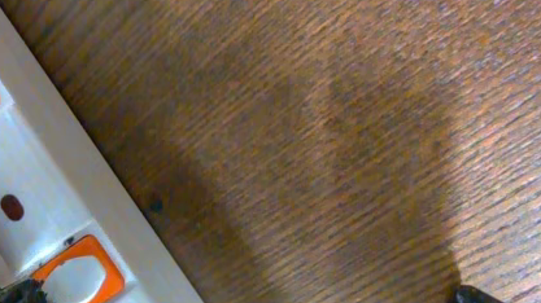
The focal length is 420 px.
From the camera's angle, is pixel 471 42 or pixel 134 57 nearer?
pixel 471 42

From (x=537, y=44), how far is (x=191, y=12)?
0.078m

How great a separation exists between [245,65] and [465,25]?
50mm

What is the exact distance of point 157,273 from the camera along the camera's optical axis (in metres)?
0.108

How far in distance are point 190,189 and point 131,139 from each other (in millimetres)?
22

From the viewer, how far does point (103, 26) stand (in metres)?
0.112

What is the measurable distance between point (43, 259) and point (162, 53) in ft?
0.195

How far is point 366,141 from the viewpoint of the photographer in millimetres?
100

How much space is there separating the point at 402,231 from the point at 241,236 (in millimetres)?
41

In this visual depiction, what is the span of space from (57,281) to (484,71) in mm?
109

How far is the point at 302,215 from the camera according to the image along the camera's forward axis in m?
0.107

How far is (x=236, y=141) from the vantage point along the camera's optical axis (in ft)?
0.356

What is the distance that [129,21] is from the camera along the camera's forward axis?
110mm

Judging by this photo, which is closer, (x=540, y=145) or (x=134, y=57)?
(x=540, y=145)

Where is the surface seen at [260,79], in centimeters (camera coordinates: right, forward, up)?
(-0.3, 10.4, 1.8)

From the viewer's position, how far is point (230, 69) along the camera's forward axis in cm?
10.6

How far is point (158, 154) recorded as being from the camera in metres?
0.115

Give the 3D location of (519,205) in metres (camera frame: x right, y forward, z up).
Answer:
(0.054, 0.094, -0.012)

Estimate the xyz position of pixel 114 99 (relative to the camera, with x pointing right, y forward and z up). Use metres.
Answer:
(-0.043, 0.115, 0.015)

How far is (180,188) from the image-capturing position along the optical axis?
11.5 cm
